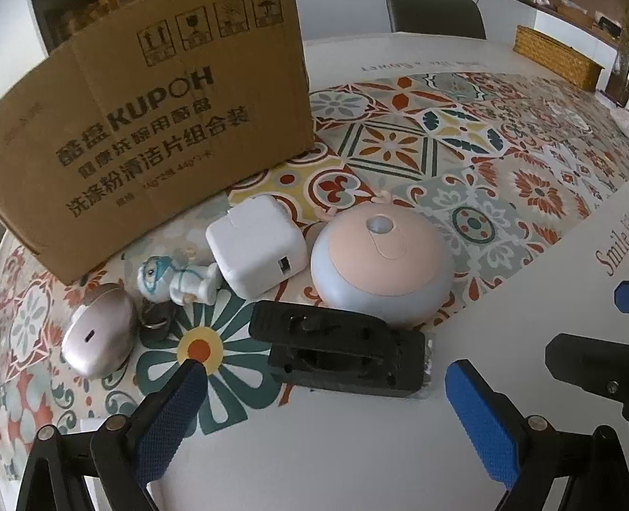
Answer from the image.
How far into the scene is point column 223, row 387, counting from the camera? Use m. Around 0.128m.
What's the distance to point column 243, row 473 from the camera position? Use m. 0.103m from the camera.
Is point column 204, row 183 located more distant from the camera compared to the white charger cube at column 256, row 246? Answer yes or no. yes
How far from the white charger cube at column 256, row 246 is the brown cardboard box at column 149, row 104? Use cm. About 10.6cm apart.
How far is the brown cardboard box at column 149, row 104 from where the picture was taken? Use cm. That's 13.0cm.
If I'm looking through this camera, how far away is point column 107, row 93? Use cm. Maybe 10.9cm.
